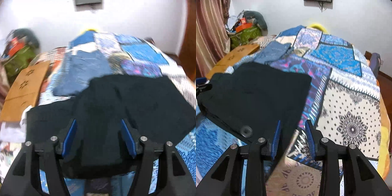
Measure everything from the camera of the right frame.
The patchwork bedspread @ x=352, y=105 is how far from the camera? Say it as you would aloud. Answer: two hundred forty-four millimetres
Guess how far the button @ x=246, y=130 is from the lens. Say it as you would aloud. Answer: one hundred thirty millimetres
Is the point at x=298, y=175 more remote from the camera than the point at x=263, y=115? Return a boolean. Answer: false
I'm trying to tell which is farther from the camera, the green bag @ x=245, y=34 or the point at x=229, y=70. Answer: the green bag @ x=245, y=34
farther from camera: the point at x=329, y=49 than the point at x=250, y=42? Return a boolean. Answer: false
What is the distance between the camera and the point at x=307, y=178? Say it as you would aloud. Answer: one hundred four millimetres
In this photo, does the point at x=291, y=150 lie less than 60 millimetres from the point the shot was taken from? Return a boolean. Answer: false
How far is it from the patchwork bedspread @ x=352, y=105 over to the green bag @ x=245, y=34? Say it as you would aloud. Answer: one thousand six hundred sixty-one millimetres
